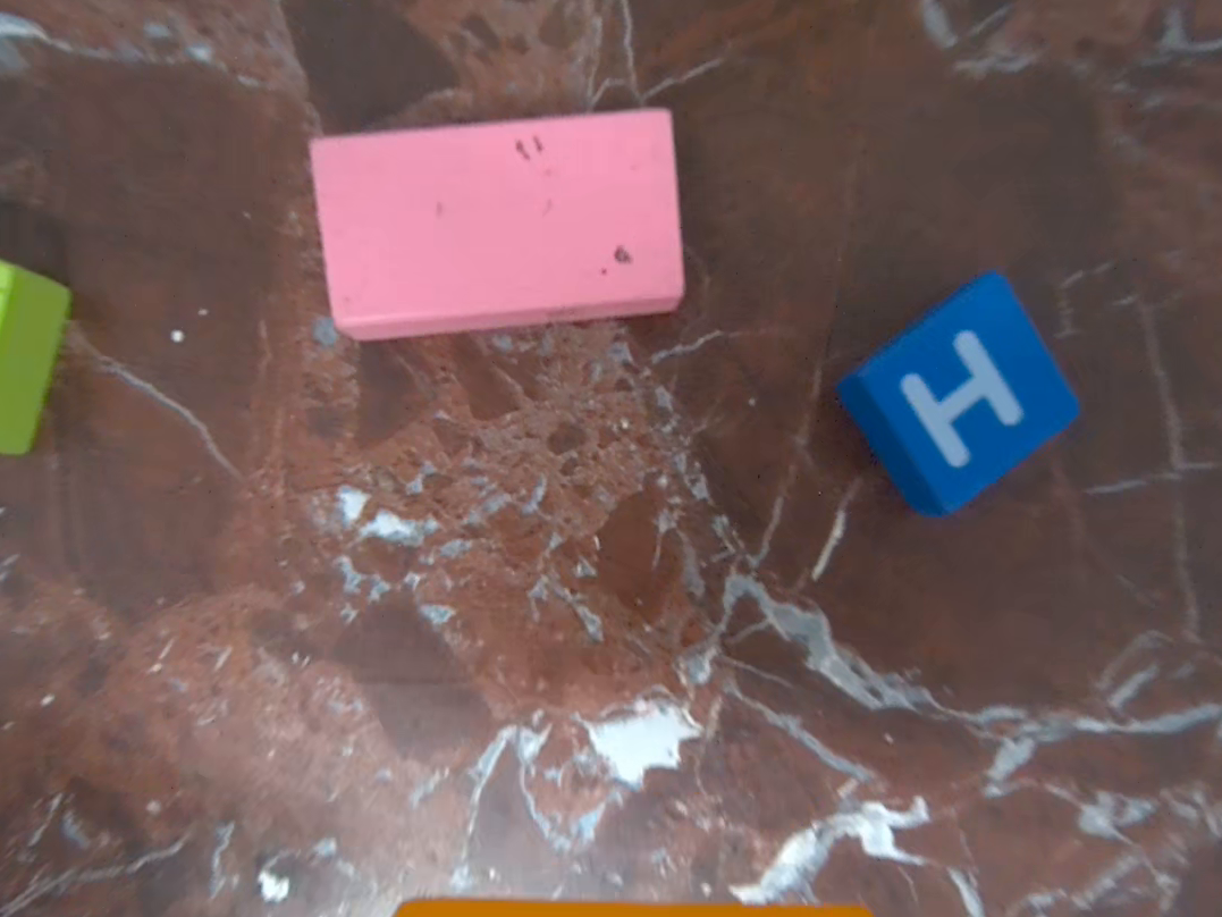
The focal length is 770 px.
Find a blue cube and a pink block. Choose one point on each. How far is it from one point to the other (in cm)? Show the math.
Blue cube: pixel (958, 402), depth ≈ 13.6 cm
Pink block: pixel (511, 221), depth ≈ 13.0 cm
Gap in the image plane ≈ 8.3 cm
Depth gap = 13.6 - 13.0 = 0.6 cm
Straight-line distance = sqrt(gap in the image plane^2 + depth gap^2) = sqrt(8.3^2 + 0.6^2) = 8.3 cm
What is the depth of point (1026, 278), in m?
0.150
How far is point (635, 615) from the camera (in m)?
0.152
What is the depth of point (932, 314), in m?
0.136
